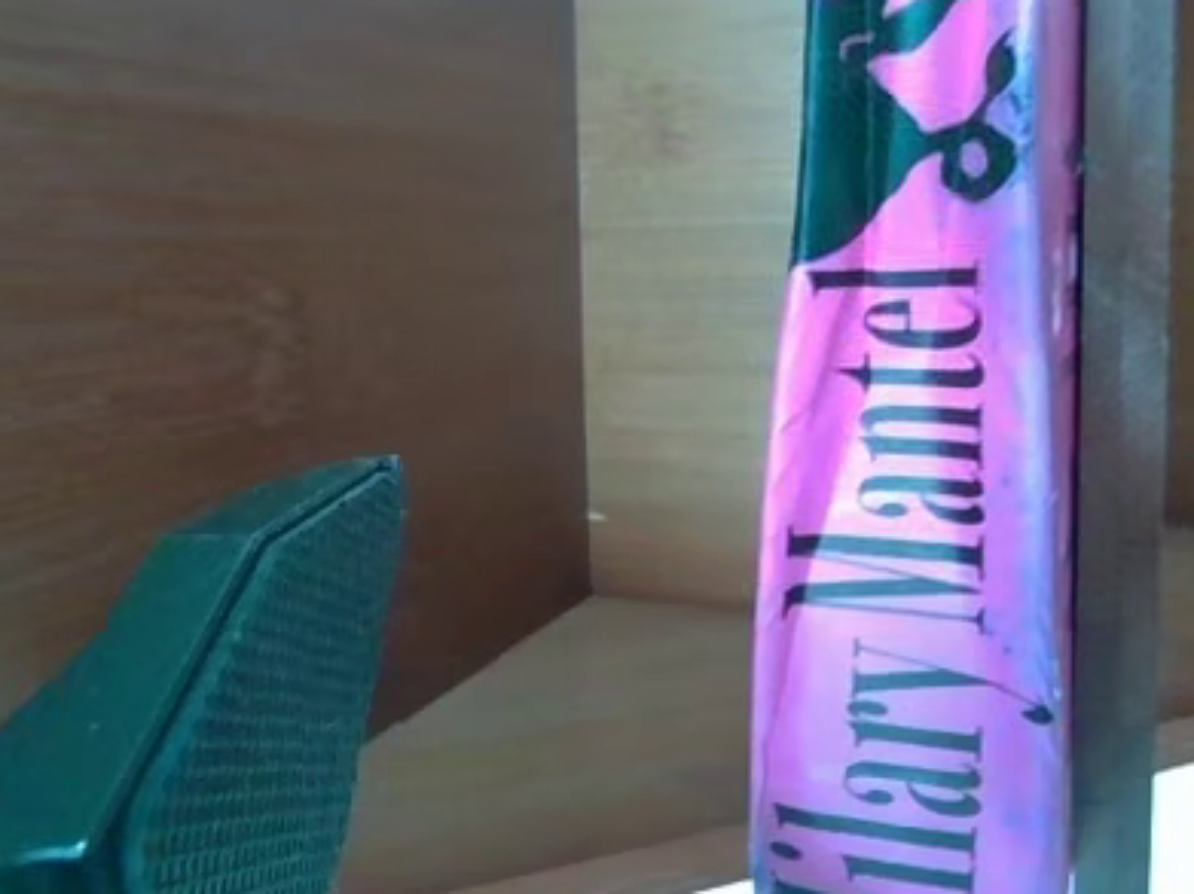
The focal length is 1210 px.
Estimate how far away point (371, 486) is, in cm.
9.7
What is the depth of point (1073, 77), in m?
0.099
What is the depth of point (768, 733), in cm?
10.3
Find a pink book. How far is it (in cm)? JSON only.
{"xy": [923, 569], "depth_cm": 9.6}
